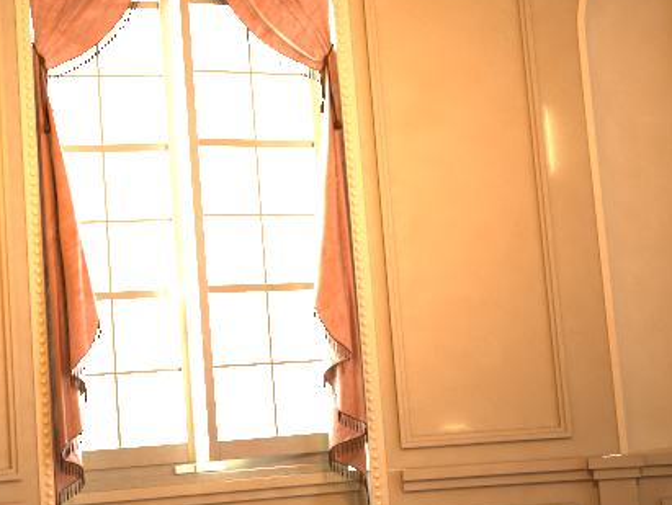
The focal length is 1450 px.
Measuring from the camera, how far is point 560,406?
604cm

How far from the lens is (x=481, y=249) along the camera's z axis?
613 cm

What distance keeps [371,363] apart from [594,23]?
1.76m

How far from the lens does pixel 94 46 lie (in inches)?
230

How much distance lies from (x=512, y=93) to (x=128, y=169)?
1653 millimetres

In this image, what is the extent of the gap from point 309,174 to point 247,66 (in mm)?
542

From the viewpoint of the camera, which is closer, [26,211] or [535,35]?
[26,211]

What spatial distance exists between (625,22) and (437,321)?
1.60 m

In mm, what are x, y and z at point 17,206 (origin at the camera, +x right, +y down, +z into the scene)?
(-1245, -178, 5587)

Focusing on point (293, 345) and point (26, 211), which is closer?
point (26, 211)

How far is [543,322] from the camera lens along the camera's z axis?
20.0 feet

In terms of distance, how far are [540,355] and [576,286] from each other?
12.6 inches

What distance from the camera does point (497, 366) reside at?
6.08m

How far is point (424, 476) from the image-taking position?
19.6 feet

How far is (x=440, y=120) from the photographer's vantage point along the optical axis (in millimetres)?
6174

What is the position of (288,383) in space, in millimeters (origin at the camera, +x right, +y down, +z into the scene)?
(-203, 551, 6148)

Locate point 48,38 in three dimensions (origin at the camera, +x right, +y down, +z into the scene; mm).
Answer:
(-1158, -862, 5743)

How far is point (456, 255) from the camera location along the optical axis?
6.12 meters

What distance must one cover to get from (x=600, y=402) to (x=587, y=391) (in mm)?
68

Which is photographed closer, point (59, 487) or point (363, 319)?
point (59, 487)

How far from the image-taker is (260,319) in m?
6.12
